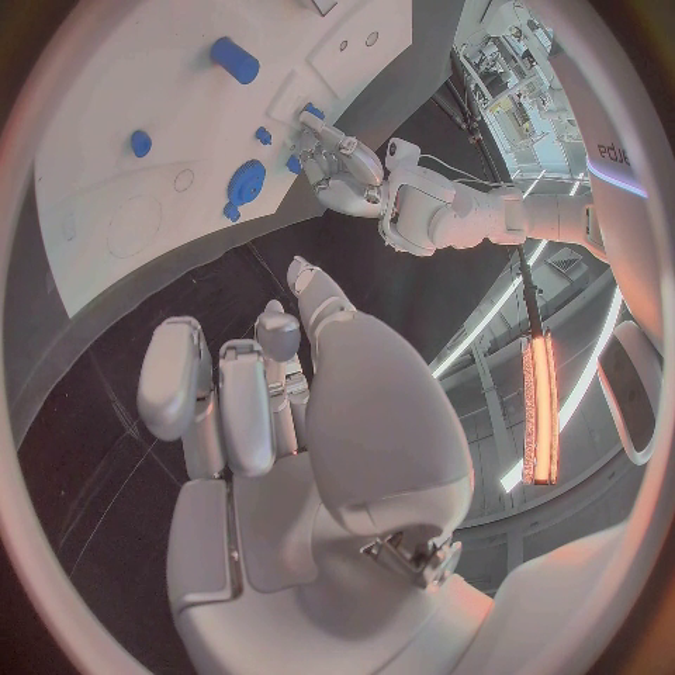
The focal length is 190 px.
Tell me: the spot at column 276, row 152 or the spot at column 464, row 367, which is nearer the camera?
The spot at column 276, row 152 is closest.
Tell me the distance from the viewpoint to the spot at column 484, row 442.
Roughly 2024 mm from the viewpoint.
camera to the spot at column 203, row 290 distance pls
It's 714 mm away.
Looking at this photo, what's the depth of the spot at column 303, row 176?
363 mm or so.
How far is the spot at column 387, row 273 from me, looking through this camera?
Roughly 1064 mm from the viewpoint.
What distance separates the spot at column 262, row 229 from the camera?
The depth is 425 mm.
